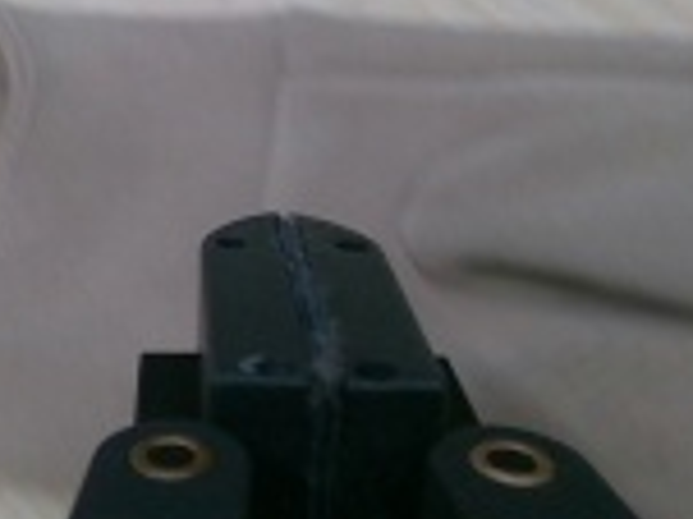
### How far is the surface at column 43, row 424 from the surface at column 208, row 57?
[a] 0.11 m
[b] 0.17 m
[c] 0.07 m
c

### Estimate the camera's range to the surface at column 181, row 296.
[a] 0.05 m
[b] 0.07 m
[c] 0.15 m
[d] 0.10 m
c

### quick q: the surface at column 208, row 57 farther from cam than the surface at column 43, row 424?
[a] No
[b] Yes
b

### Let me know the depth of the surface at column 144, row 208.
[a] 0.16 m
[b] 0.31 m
a

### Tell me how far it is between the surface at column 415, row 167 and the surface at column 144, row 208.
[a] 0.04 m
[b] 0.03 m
a

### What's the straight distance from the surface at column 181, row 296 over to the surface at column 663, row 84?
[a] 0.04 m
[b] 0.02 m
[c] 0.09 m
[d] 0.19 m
c

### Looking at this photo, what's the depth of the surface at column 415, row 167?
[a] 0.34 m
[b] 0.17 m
b

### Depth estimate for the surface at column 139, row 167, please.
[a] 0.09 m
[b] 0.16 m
b

